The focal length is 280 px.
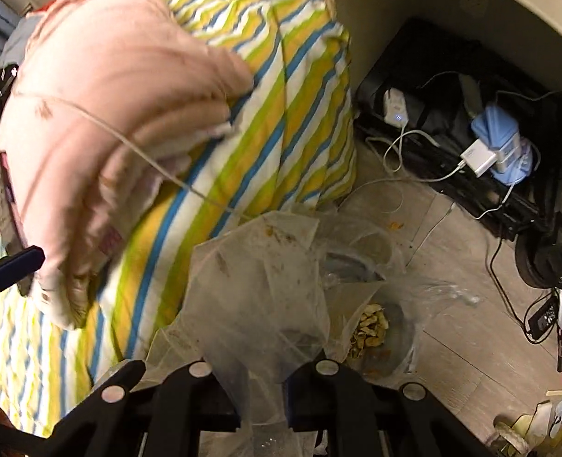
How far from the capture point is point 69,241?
0.192 m

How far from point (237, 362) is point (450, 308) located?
69.3 cm

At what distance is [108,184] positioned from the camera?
0.193 m

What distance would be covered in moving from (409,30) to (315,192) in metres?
0.648

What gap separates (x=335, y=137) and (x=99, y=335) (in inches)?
16.09

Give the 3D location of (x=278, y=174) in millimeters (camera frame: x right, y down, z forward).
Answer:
(-2, -65, 339)

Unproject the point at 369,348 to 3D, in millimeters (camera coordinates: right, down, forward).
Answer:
(116, 152, 329)

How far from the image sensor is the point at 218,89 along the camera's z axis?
0.248 m

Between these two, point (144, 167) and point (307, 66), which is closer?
point (144, 167)

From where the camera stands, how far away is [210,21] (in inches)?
14.33

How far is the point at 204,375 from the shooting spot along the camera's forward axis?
0.233 feet

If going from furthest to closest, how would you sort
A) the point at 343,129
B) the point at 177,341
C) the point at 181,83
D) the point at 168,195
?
the point at 343,129 → the point at 168,195 → the point at 181,83 → the point at 177,341

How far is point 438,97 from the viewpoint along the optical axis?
54.4 cm

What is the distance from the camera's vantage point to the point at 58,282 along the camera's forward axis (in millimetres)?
202

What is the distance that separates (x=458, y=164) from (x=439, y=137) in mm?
71

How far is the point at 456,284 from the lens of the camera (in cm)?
60.1

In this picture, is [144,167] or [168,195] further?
[168,195]

